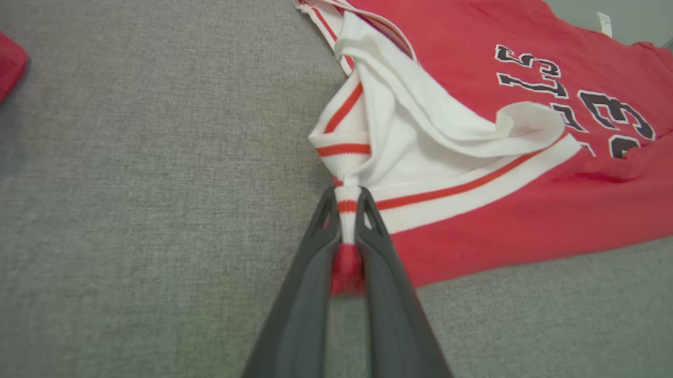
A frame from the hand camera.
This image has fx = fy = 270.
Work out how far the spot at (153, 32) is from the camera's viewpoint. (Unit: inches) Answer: 5.5 inches
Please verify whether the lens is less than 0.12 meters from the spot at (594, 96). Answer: no
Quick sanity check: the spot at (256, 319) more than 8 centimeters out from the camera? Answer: yes
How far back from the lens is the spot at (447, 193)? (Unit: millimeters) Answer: 127 millimeters
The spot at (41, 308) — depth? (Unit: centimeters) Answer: 8.3 centimeters
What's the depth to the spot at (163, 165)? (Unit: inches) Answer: 4.3 inches
